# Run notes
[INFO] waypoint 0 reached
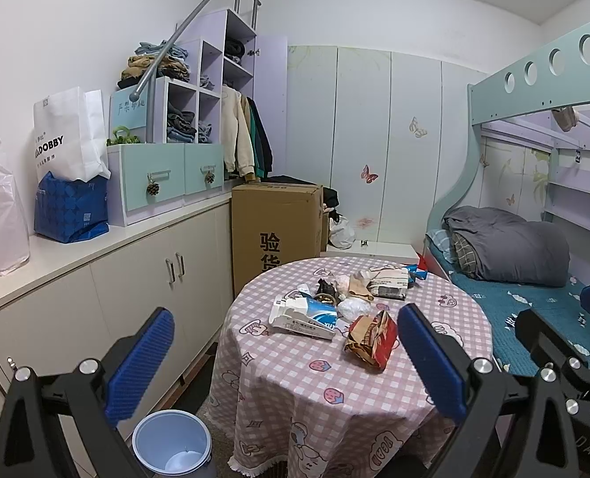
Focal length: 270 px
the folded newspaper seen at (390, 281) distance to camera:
62.6 cm.
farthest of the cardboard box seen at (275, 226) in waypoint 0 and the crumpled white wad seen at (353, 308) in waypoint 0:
The cardboard box.
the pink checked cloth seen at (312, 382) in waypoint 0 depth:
35.4 cm.
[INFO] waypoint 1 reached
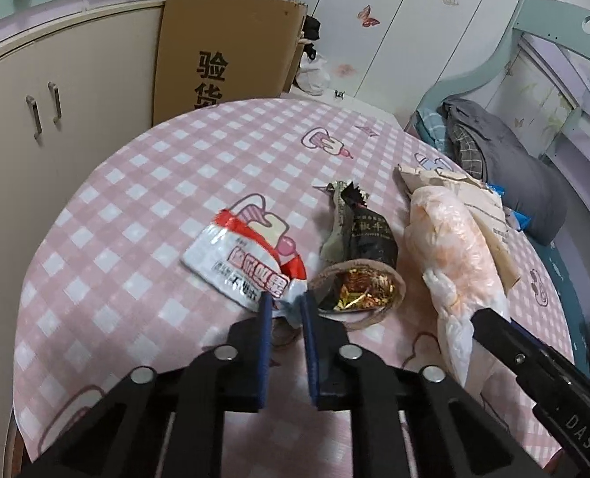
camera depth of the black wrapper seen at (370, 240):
15.4 cm.
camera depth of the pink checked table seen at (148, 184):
16.0 cm.
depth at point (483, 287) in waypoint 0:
117.0 cm.
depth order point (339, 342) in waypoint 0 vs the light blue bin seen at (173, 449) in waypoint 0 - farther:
The light blue bin seen at (173, 449) in waypoint 0.
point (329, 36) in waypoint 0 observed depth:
163.0 cm.
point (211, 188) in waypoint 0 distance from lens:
137.8 cm.
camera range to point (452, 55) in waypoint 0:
147.1 cm.
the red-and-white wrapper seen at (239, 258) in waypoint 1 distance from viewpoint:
14.0 cm.
